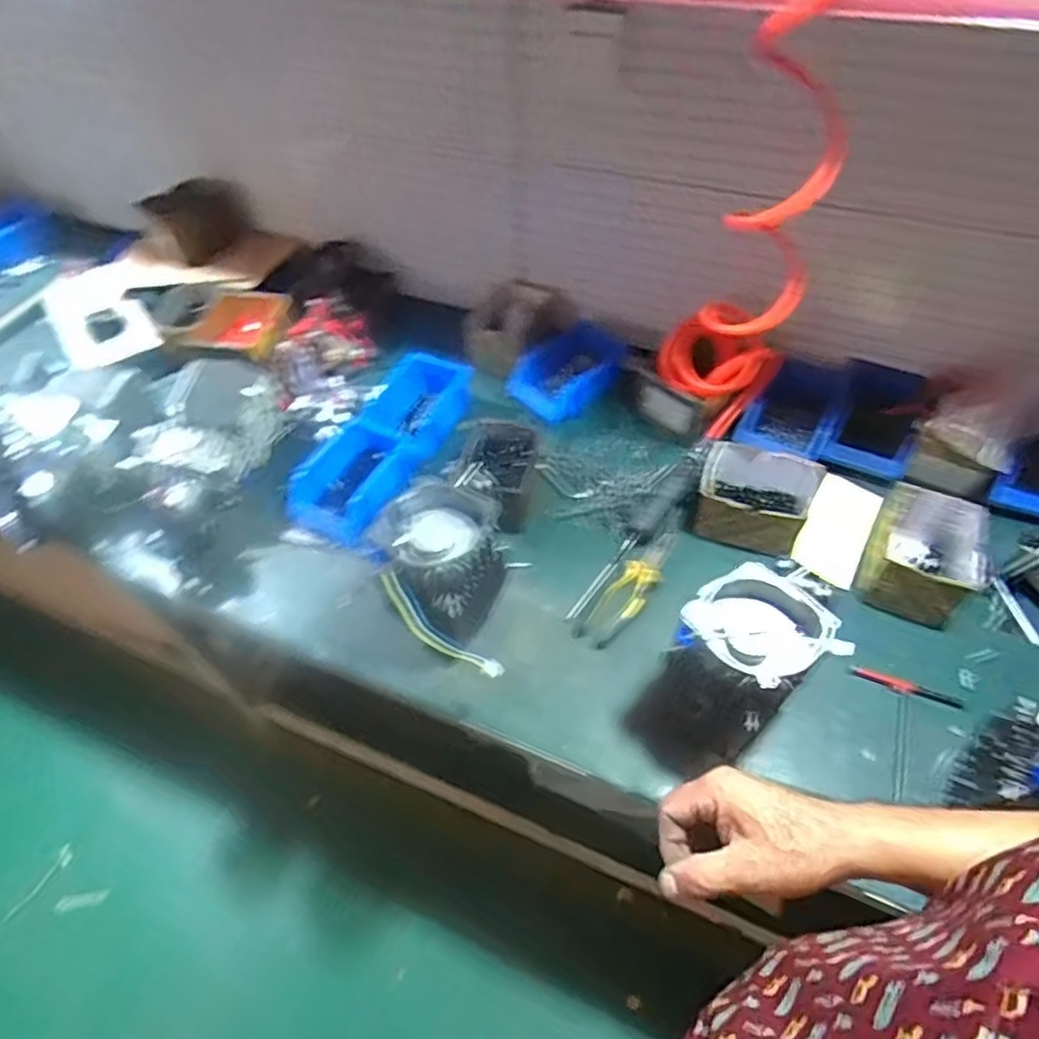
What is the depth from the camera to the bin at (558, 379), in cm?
114.7
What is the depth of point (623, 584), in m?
0.884
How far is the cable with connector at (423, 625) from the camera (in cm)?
73.0
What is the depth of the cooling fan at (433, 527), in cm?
74.1
